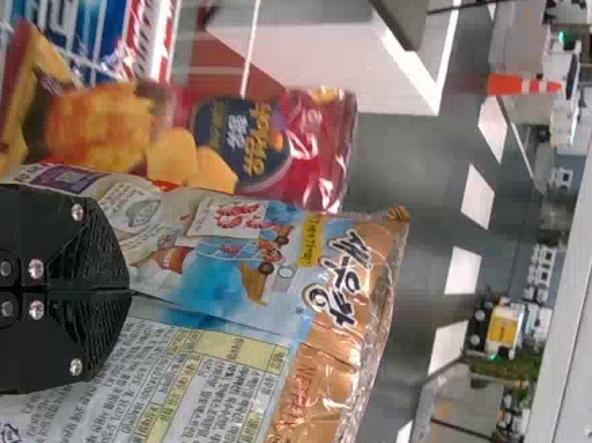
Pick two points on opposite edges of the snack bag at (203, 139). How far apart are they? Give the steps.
Real span ≈ 23.3 cm
Endpoints: (3, 117), (349, 155)
Span in pixels = √((349 − 3)² + (155 − 117)²) = 348 px
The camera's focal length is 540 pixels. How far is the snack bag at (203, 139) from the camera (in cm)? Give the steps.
Distance = focal length × real span ÷ span in pixels = 540 × 23.3 ÷ 348 = 36.2 cm
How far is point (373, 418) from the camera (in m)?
4.488
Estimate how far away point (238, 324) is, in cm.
17.5
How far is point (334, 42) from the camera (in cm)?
169.3
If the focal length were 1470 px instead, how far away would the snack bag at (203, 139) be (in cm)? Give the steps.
Distance = focal length × real span ÷ span in pixels = 1470 × 23.3 ÷ 348 = 98.4 cm
